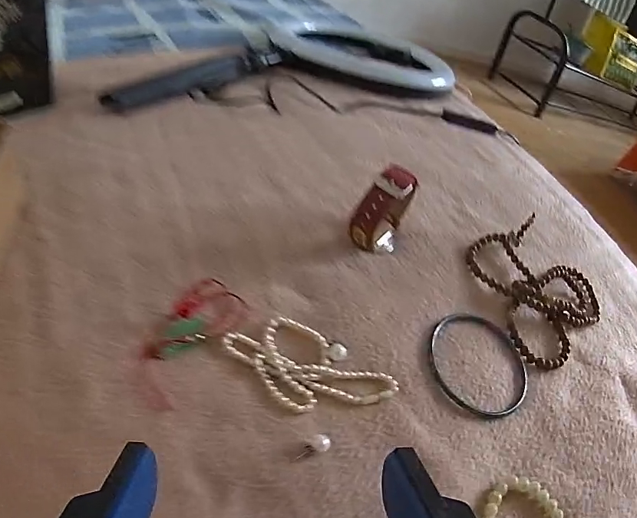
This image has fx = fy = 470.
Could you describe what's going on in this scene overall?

Several pieces of jewellery and small trinkets are spread out on a soft, pinkish-beige fuzzy blanket. Behind them lies a ring-shaped light with a dark handle and a cable, and a wooden-looking floor with a black metal rack shows at the upper right. Two dark blue gripper fingers reach in from the bottom edge.

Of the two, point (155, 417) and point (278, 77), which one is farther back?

Point (278, 77)

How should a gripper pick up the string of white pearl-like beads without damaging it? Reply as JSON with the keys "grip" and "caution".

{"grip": "Pinch a few of the strands together gently and lift slowly", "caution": "Avoid tugging on a single strand, since the string could snap or tangle"}

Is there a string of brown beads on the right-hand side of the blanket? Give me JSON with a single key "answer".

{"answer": "yes"}

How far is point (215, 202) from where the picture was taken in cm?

Approximately 31.6 cm

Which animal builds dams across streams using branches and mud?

The beaver

